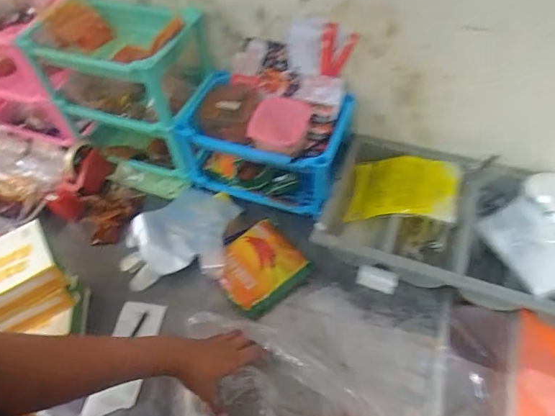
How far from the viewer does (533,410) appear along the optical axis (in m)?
0.616

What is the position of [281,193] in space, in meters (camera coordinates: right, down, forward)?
(0.009, -0.031, 0.850)

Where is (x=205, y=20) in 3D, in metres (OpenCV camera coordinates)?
(-0.135, -0.352, 0.761)

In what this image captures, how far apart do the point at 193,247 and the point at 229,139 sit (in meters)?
0.222

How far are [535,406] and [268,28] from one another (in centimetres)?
74.5

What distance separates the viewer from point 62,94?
81.8 cm

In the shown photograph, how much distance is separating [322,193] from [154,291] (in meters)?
0.373

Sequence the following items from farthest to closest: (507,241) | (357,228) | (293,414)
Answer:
(357,228), (507,241), (293,414)

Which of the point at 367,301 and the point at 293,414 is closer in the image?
the point at 293,414

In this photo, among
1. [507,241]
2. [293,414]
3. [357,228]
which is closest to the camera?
[293,414]

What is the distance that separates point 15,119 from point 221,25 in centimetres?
62.1

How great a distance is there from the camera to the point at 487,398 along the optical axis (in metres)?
0.640

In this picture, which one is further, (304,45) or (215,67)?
(215,67)

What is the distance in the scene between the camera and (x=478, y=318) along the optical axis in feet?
2.333

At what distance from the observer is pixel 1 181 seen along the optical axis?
888mm

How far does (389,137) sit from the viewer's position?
0.834 metres

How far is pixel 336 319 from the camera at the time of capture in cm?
73.5

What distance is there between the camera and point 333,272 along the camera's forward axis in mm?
790

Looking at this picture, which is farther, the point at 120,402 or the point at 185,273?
the point at 185,273

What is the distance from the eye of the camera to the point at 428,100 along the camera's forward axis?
0.750m

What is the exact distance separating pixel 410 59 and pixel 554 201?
348 mm

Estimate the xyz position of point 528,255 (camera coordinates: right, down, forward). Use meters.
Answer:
(0.415, 0.078, 0.697)

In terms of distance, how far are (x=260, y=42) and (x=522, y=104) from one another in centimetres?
47.1
